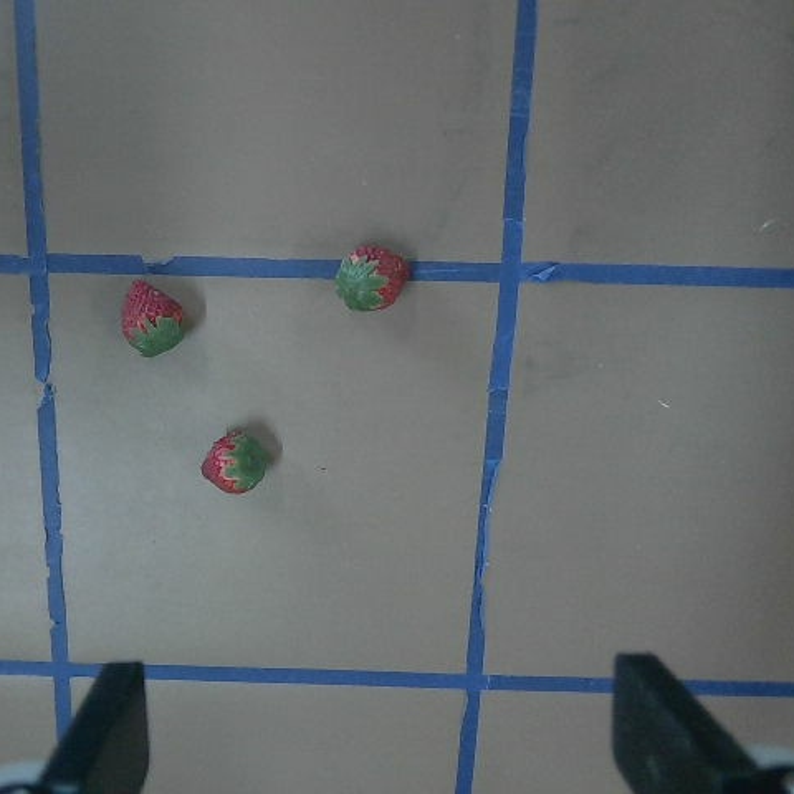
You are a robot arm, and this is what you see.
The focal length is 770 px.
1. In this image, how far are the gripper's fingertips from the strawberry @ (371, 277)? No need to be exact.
Around 23 centimetres, I'd say.
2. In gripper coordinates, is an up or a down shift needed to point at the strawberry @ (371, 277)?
The gripper should go up.
